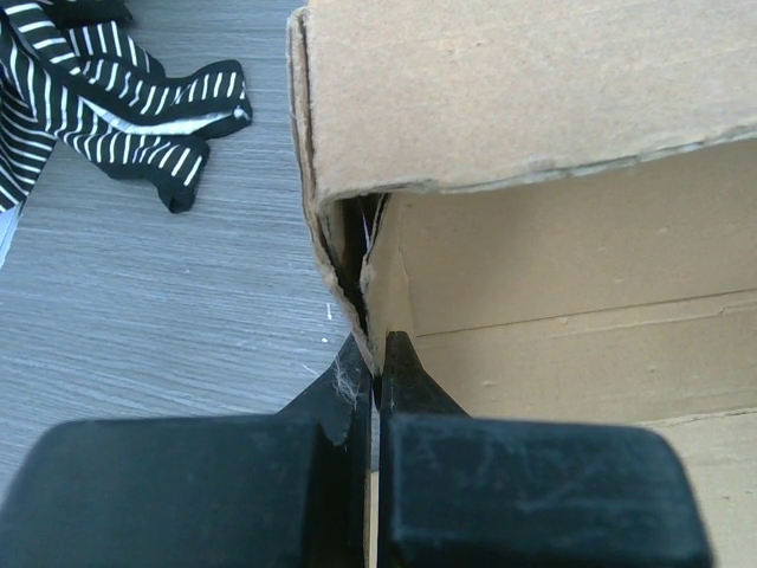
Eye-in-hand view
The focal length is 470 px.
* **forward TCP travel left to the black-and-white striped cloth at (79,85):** 19.4cm
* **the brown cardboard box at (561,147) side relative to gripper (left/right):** right
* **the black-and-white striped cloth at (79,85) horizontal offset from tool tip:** 18.5cm to the left
